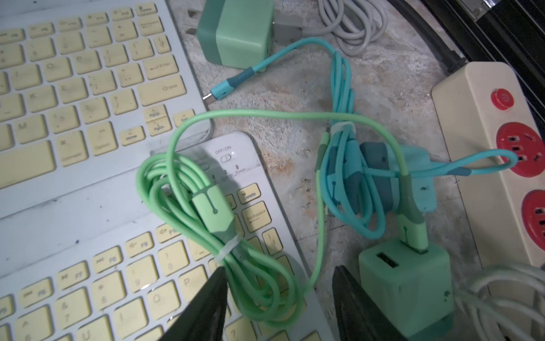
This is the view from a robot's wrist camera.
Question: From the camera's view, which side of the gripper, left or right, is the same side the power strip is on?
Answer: Right

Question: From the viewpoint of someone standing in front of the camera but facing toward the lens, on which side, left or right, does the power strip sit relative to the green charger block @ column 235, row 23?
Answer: Left

